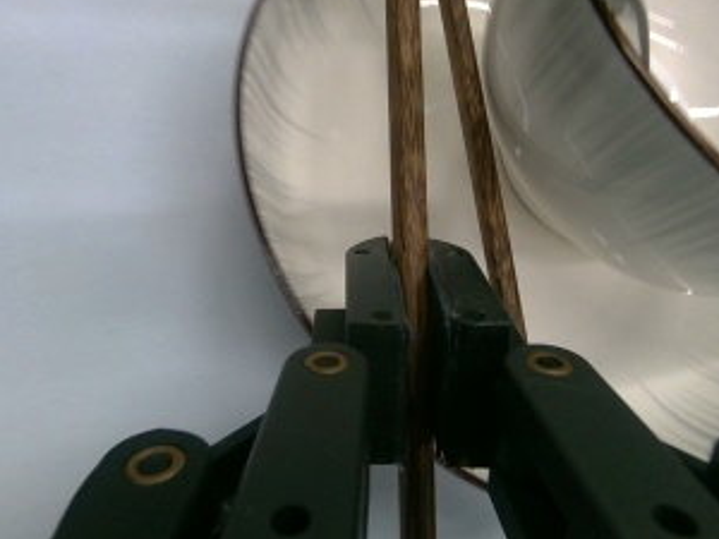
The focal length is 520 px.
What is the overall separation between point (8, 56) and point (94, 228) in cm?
5.3

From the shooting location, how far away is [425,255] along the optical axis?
9.8 cm

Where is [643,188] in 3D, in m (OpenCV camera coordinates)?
(0.053, -0.015, 0.097)

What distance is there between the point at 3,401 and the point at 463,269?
10.0cm

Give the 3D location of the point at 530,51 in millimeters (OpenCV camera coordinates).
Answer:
(35, -45, 107)

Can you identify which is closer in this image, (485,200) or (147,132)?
(485,200)

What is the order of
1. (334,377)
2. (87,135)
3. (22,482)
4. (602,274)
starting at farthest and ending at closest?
1. (602,274)
2. (87,135)
3. (22,482)
4. (334,377)

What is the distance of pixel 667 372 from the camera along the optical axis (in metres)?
0.153

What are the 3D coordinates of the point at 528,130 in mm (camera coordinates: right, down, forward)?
(37, -31, 115)

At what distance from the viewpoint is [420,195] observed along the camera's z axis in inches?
3.97

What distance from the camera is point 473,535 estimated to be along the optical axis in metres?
0.131

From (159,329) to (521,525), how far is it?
90 millimetres

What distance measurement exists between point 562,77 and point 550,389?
0.063 meters

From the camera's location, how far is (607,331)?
155 mm

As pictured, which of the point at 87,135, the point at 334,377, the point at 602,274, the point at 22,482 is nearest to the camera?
the point at 334,377

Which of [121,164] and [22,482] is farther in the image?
[121,164]

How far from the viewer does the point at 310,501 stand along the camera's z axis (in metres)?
0.050

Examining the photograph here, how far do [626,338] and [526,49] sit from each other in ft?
0.307

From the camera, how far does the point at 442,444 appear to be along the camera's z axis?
83 mm

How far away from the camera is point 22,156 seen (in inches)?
4.98

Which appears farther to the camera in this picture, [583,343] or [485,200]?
[583,343]

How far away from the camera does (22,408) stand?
4.32 inches

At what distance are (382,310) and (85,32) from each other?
0.403 feet
